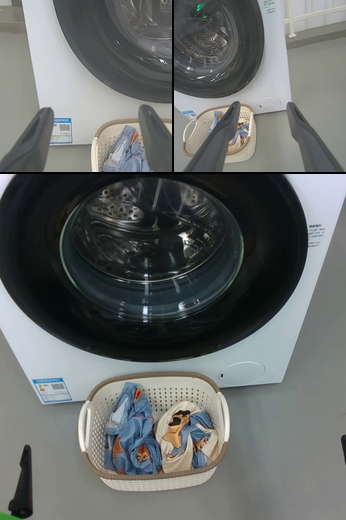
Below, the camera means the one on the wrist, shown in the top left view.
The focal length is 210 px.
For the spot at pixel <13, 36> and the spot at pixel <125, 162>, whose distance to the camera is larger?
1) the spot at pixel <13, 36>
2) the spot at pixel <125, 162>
1)
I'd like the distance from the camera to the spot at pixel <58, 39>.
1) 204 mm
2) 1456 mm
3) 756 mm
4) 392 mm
4)
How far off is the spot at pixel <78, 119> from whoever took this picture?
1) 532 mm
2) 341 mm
1)
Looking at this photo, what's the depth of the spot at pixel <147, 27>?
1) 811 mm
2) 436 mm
2)
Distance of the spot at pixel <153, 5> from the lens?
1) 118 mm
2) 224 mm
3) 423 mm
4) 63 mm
3)
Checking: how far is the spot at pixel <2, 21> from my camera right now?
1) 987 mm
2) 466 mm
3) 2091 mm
1)
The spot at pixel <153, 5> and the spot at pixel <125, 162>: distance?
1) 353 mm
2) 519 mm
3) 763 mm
1)
